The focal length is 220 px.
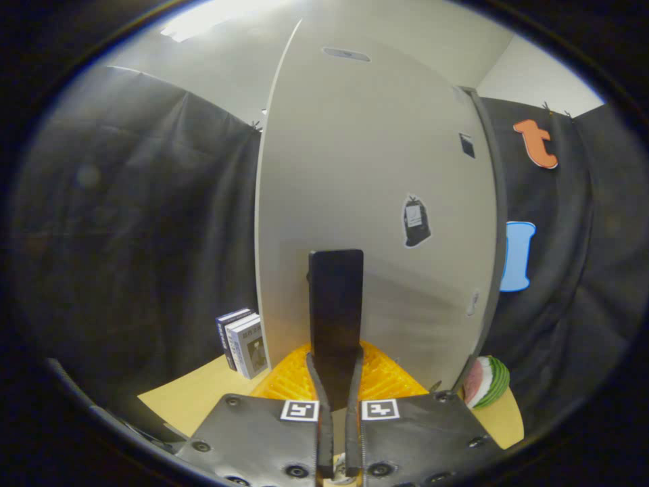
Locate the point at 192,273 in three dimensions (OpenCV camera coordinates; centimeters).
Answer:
(-54.1, 13.3, 78.1)

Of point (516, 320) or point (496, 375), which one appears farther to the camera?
point (516, 320)

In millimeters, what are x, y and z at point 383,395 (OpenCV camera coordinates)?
(24, 76, 72)

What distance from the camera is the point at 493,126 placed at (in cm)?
56.8

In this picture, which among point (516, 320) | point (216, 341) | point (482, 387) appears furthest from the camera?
point (216, 341)

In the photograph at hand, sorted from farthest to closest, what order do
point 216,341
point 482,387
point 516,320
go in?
point 216,341 > point 516,320 > point 482,387

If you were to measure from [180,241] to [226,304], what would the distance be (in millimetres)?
391

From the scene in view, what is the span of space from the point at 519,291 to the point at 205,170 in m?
1.432

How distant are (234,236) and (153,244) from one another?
1.353 feet

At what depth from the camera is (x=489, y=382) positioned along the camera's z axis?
39.6 cm

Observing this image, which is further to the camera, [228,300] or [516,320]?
[228,300]

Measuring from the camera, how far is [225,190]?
93.9cm

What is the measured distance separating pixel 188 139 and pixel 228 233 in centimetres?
53.3

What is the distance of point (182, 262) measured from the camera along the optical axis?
745 millimetres

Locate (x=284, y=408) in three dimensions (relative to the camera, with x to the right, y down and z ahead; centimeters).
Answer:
(-1.6, 6.9, 5.9)

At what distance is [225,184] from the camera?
3.075 feet

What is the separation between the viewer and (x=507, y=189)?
0.595m

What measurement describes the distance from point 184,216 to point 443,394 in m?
0.948

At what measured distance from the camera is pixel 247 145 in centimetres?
103.4

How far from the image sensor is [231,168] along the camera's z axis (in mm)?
960

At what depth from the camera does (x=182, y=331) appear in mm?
688

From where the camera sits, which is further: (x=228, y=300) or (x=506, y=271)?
(x=228, y=300)

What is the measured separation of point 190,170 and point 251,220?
42.6 cm
